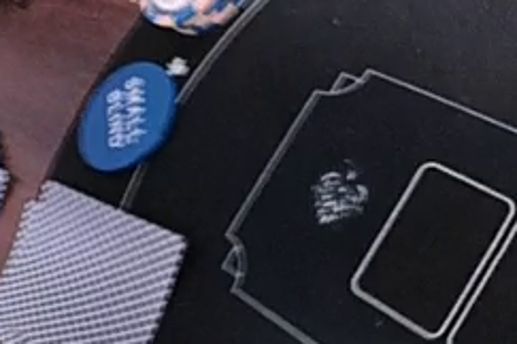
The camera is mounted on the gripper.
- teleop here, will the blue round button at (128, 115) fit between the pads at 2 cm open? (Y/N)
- N
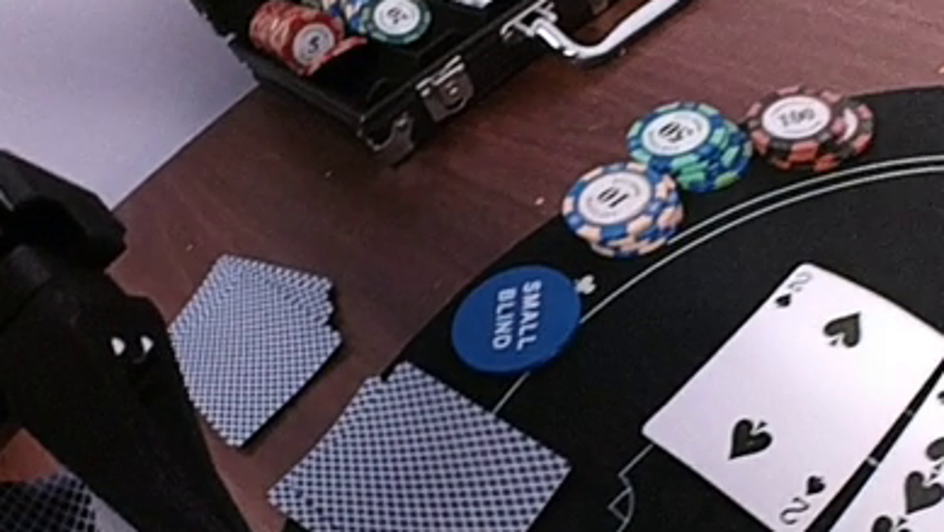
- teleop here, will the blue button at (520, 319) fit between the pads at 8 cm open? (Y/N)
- Y
